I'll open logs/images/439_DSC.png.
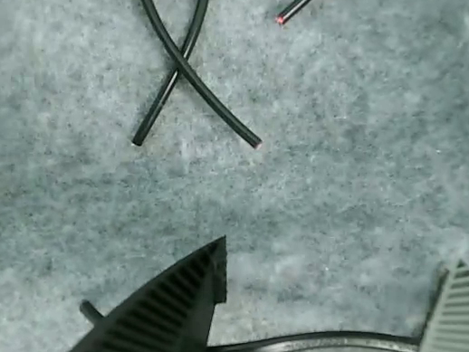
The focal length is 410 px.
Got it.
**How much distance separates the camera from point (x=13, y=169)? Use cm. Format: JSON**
{"result_cm": 14.0}

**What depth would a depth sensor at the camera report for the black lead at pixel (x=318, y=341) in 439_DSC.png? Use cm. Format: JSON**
{"result_cm": 12.4}

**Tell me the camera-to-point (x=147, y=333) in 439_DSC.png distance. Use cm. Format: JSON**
{"result_cm": 8.9}

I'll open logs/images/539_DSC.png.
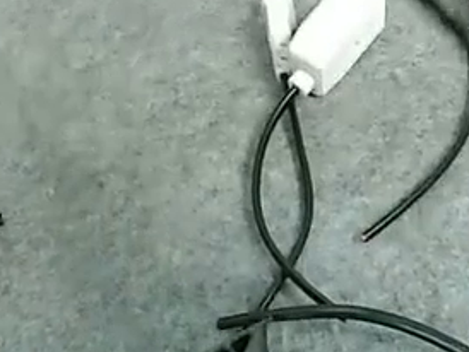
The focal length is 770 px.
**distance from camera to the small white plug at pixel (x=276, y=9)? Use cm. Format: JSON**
{"result_cm": 35.1}

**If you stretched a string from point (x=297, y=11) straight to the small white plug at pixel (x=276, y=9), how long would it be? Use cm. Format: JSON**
{"result_cm": 2.8}

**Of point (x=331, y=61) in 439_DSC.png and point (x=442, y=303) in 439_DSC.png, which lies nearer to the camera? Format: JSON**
{"result": "point (x=442, y=303) in 439_DSC.png"}

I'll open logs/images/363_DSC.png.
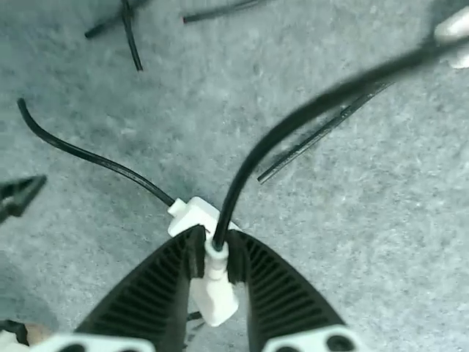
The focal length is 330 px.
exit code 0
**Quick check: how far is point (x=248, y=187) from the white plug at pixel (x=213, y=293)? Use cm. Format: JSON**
{"result_cm": 10.5}

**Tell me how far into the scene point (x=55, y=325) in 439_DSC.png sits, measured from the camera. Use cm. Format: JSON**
{"result_cm": 14.4}

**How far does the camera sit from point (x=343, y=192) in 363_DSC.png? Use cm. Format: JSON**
{"result_cm": 21.9}

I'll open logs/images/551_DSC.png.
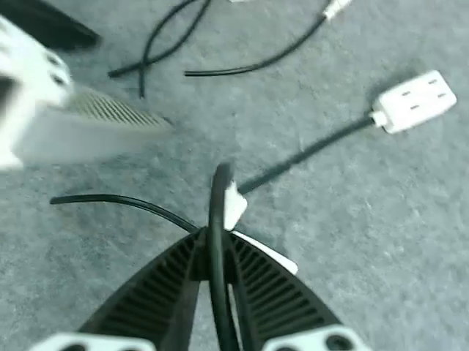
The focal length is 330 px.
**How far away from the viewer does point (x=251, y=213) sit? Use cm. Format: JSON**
{"result_cm": 23.1}

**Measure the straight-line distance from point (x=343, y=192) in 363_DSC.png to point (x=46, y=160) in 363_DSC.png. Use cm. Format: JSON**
{"result_cm": 19.5}

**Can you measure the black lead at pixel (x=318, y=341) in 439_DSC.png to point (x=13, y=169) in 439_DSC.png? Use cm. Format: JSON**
{"result_cm": 11.5}

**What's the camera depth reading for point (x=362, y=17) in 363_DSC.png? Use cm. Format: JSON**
{"result_cm": 19.3}

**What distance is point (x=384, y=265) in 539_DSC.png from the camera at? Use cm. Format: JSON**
{"result_cm": 28.6}

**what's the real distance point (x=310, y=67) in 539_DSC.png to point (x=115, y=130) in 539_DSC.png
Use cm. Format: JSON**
{"result_cm": 9.6}

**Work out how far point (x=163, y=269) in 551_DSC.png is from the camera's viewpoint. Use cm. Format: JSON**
{"result_cm": 10.1}

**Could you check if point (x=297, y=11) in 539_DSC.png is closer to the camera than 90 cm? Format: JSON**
{"result": true}

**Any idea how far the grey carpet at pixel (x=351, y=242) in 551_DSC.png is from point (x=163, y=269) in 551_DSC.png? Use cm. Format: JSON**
{"result_cm": 16.1}

